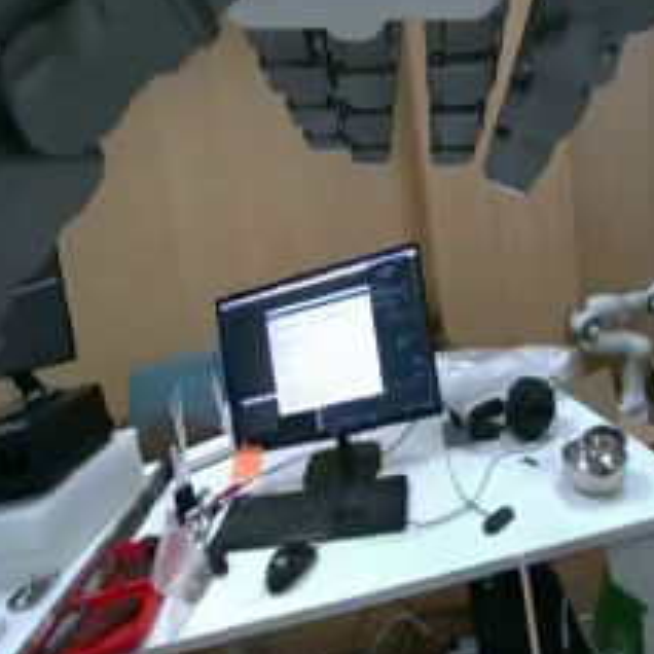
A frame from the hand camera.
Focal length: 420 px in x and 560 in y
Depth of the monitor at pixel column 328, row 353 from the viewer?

approximately 1083mm

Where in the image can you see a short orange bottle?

I don't see a short orange bottle.

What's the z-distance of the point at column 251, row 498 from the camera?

approximately 1076mm

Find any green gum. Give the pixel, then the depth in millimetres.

I can't find the green gum in this picture.

